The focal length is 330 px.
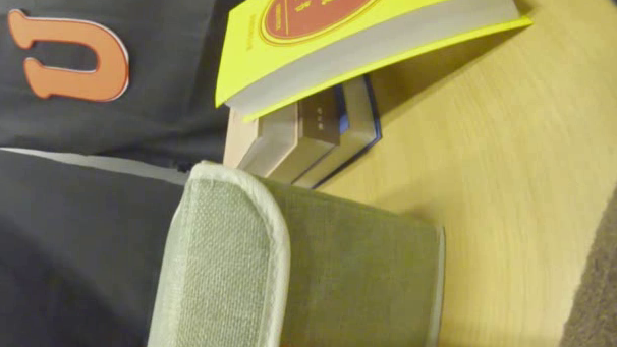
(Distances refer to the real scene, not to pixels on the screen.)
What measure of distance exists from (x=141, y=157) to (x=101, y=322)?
65.4 cm

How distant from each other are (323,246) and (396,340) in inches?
3.55

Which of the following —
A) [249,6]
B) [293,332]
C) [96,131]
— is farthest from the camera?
[96,131]

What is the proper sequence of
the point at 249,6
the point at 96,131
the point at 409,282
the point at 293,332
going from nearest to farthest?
the point at 293,332 < the point at 409,282 < the point at 249,6 < the point at 96,131

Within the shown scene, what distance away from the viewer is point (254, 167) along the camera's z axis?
349 millimetres

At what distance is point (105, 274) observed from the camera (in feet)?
2.783

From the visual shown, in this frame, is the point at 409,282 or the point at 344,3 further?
the point at 344,3

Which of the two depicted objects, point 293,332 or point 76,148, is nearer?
point 293,332

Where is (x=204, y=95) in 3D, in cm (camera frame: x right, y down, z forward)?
(-22.6, -21.1, 70.6)

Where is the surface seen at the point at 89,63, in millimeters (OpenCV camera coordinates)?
(-463, -311, 584)

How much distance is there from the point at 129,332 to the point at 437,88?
1099mm

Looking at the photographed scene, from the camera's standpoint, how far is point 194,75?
0.649 m

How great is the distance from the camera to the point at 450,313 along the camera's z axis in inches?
7.80

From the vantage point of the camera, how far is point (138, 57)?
0.590 metres

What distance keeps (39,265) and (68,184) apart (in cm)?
34.4

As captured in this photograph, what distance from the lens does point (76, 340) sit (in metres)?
0.743

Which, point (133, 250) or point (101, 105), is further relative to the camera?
point (133, 250)

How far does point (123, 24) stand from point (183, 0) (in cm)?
14.3

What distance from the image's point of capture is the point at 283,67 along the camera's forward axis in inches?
9.60

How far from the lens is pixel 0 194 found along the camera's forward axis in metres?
0.780

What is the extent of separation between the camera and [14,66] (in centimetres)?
53.2

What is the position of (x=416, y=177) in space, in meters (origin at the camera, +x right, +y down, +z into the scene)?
(0.096, 0.001, 0.275)

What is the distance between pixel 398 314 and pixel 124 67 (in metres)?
0.724
